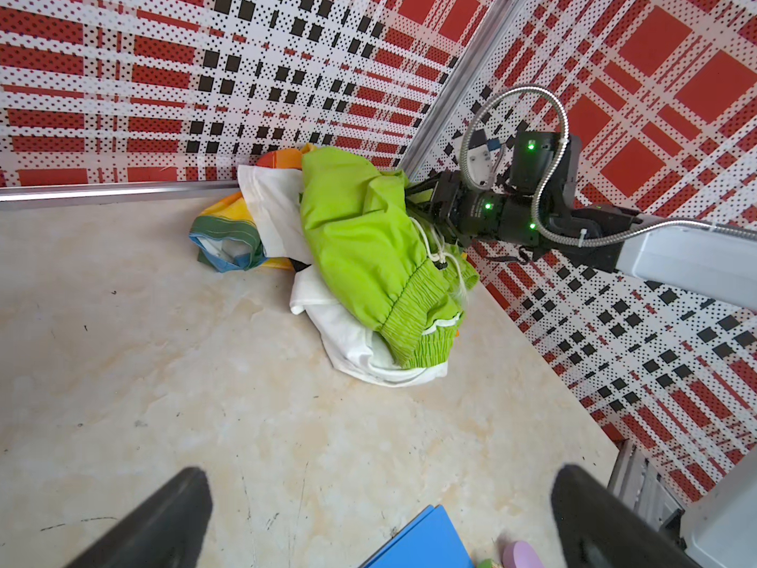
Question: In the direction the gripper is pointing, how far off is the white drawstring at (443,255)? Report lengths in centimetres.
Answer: 39.6 centimetres forward.

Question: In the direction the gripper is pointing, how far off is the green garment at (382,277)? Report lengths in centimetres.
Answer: 33.0 centimetres forward.

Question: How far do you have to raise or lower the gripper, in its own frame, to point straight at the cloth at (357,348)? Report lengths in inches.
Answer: The gripper should go 7.6 inches down.

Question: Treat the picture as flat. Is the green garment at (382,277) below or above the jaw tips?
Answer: In the picture, the green garment at (382,277) is above the jaw tips.

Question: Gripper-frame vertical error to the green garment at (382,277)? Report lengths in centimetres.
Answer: You'd move 10.3 centimetres down.

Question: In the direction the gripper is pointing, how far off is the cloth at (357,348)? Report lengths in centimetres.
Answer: 32.0 centimetres forward.

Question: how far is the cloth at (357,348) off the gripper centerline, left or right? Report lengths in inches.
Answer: Best guess: 0.9 inches left.

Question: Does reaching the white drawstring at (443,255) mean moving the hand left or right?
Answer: That's right.

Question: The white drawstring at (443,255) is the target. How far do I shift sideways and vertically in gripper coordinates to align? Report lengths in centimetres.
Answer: It's 9.3 centimetres right and 10.3 centimetres down.

